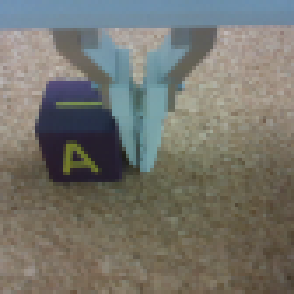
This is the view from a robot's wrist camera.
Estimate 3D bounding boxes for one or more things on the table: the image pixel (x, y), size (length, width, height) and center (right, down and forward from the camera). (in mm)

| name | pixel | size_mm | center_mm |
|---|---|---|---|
| dark purple cube | [78, 138] | [37, 37, 37] | [-30, -7, 174] |

